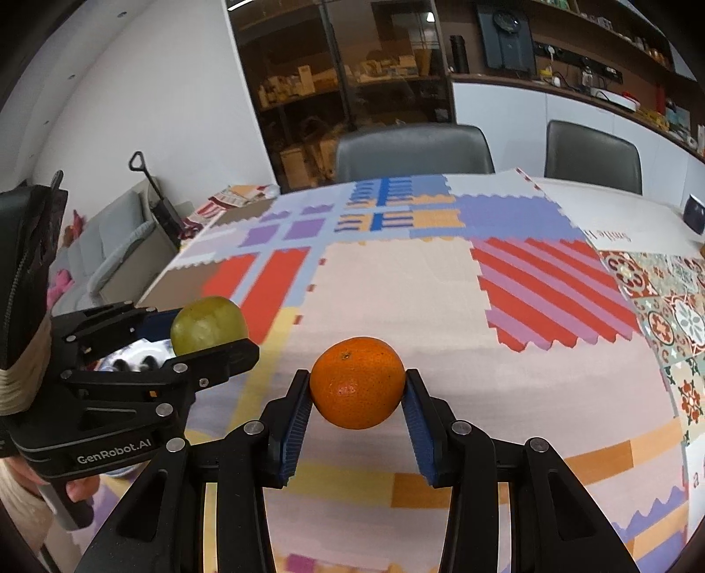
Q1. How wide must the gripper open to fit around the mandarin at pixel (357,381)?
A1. 3.9 cm

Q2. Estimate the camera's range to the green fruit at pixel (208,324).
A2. 13.2 cm

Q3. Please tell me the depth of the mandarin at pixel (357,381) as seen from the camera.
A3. 9.6 cm

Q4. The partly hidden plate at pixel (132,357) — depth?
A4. 27.5 cm

